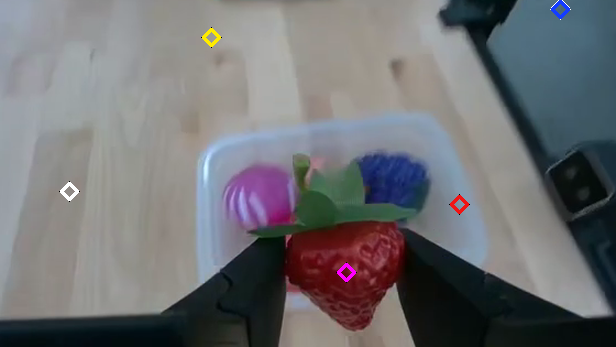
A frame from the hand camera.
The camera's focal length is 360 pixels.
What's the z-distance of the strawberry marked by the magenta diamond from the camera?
8.5 cm
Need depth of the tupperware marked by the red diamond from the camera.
22.6 cm
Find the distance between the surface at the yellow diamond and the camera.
37.2 cm
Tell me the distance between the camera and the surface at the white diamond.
28.7 cm
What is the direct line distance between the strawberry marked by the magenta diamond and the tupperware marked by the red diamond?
16.6 cm
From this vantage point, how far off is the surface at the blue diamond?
167.0 cm
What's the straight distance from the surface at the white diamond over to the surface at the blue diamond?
210.7 cm
